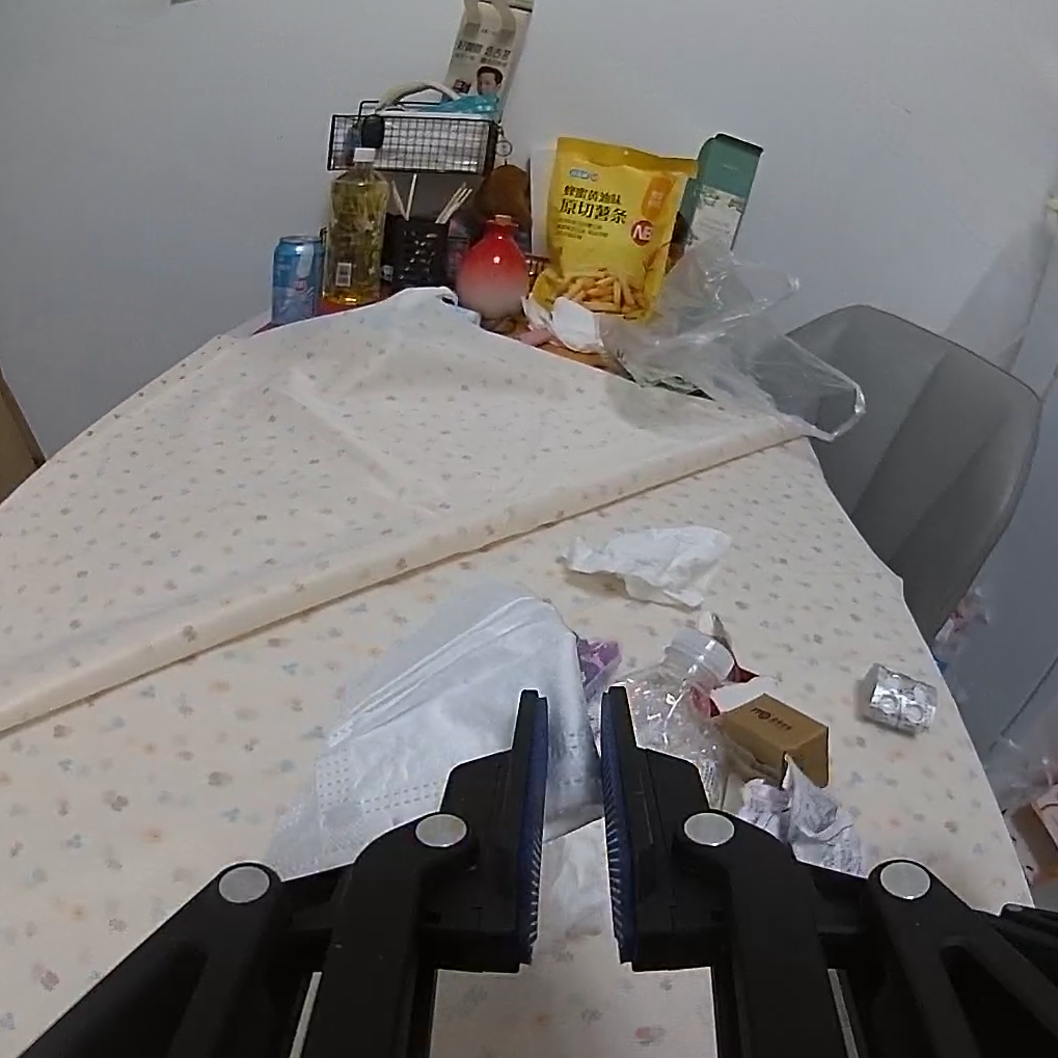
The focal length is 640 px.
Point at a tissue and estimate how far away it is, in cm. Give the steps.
Location: (662, 564)
Opposite edges: (572, 545), (712, 570)
Span in pixels = √((712 − 572)² + (570 − 545)²) = 142 px
True span ≈ 8.7 cm
Depth = focal length × true span ÷ span in pixels = 640 × 8.7 ÷ 142 = 39.2 cm
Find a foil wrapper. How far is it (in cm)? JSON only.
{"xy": [893, 700], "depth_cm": 32.2}
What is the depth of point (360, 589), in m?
0.34
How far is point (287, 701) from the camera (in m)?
0.27
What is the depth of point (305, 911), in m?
0.07
